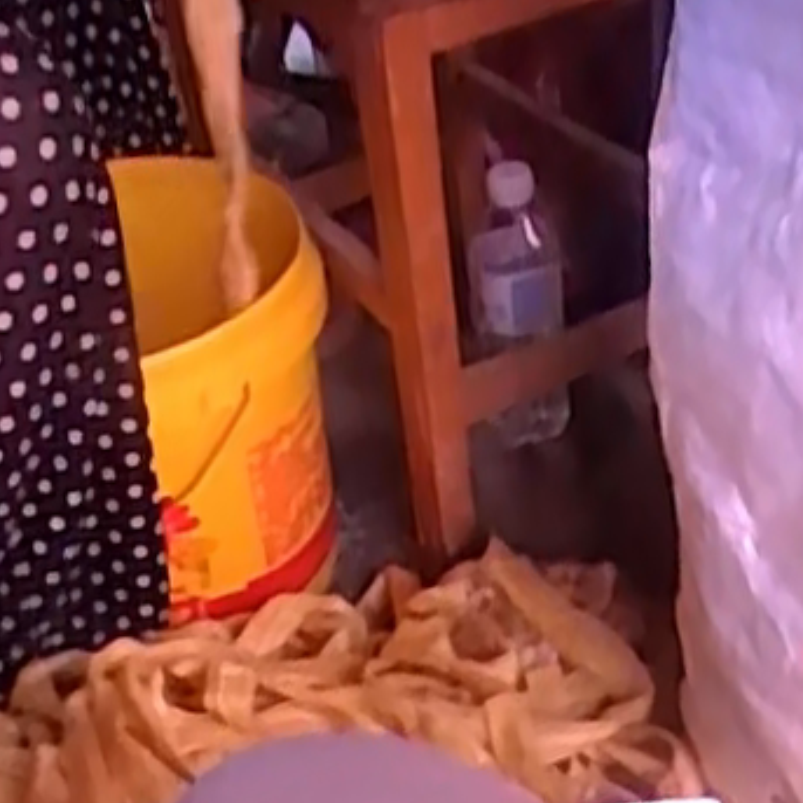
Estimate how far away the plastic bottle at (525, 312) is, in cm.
111.4
